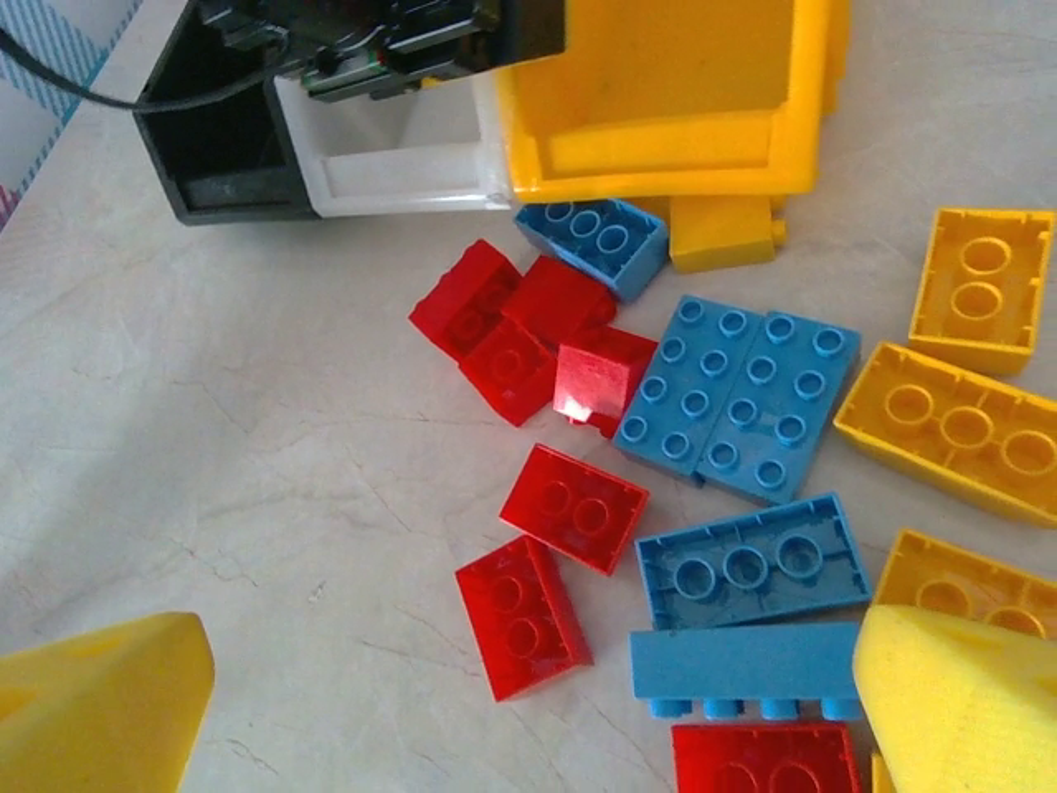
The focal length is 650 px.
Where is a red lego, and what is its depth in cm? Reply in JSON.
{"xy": [519, 607], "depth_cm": 22.7}
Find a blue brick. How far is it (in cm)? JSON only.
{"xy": [611, 240], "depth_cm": 27.2}
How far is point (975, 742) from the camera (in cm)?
7.0
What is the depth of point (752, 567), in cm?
20.3
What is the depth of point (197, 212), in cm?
37.9
